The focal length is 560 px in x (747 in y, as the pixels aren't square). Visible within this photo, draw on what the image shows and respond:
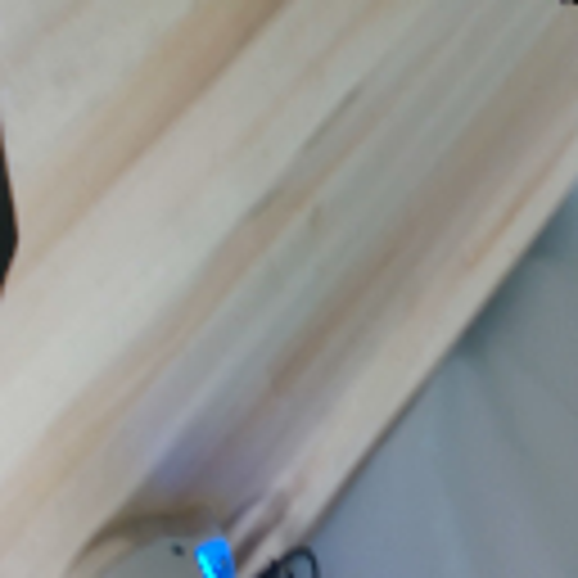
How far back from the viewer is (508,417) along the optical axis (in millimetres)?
615

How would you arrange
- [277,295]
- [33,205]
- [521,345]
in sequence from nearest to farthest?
[33,205] → [277,295] → [521,345]

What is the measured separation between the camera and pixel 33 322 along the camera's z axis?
32.9 centimetres

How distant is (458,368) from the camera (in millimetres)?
648

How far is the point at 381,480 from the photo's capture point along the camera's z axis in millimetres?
615

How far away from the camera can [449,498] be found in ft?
1.944

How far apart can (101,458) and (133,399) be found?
0.125 ft

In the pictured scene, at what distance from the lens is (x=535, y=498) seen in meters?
0.575

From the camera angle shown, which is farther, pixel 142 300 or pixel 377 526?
pixel 377 526

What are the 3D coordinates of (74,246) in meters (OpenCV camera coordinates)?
(-0.127, -0.018, 0.331)

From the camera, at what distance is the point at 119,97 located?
1.028 ft

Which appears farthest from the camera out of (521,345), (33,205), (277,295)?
(521,345)

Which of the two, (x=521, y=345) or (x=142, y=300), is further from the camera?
(x=521, y=345)

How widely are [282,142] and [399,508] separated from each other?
350 mm

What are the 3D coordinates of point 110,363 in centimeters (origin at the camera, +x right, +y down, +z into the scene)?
(-11.8, 3.7, 36.8)

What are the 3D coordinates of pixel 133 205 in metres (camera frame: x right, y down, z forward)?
(-0.096, -0.038, 0.345)

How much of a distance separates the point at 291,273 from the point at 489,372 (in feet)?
1.035

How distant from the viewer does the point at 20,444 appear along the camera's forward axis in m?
0.348

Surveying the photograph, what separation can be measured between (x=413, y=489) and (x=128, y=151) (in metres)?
0.420

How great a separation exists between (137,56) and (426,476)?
452 millimetres

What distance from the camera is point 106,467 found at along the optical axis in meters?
0.397

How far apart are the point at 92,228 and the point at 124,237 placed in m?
0.020

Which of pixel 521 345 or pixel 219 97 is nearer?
pixel 219 97
